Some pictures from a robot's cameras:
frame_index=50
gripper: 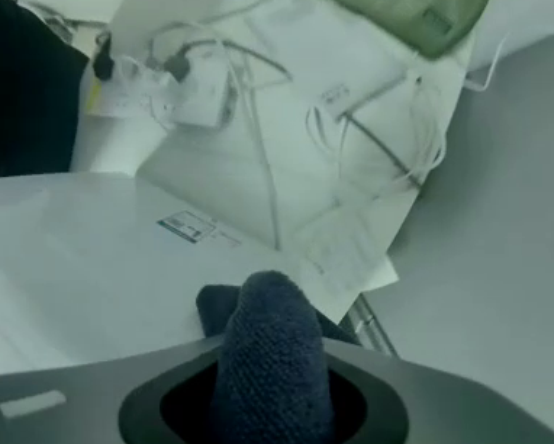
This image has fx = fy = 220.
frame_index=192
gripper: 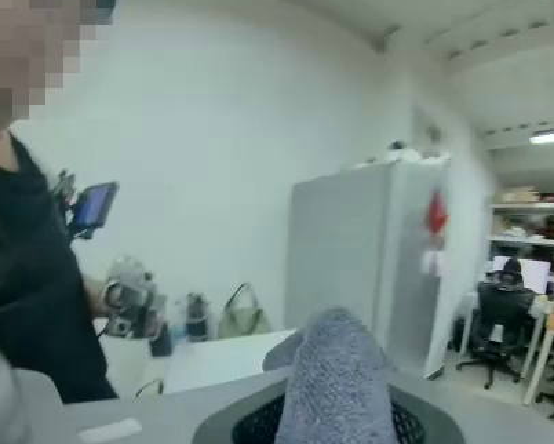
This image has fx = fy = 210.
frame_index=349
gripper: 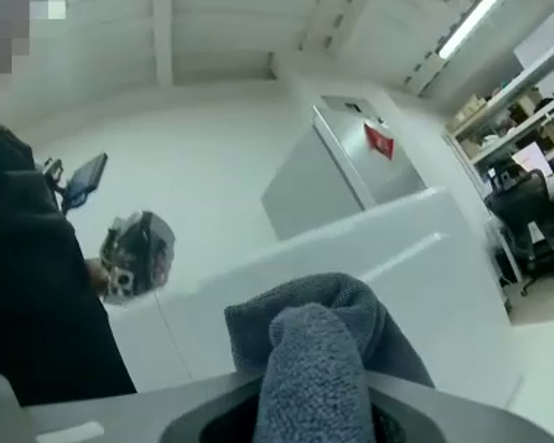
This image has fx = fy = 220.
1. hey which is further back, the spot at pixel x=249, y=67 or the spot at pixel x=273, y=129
the spot at pixel x=249, y=67
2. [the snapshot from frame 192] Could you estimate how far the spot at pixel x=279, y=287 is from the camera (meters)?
0.986 m
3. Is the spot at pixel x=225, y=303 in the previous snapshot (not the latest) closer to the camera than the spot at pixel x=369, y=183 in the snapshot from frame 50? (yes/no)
no
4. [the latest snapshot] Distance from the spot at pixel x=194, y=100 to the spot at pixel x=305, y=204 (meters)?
1.230 m
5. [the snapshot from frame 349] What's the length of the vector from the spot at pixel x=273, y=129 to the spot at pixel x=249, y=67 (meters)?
0.788 m
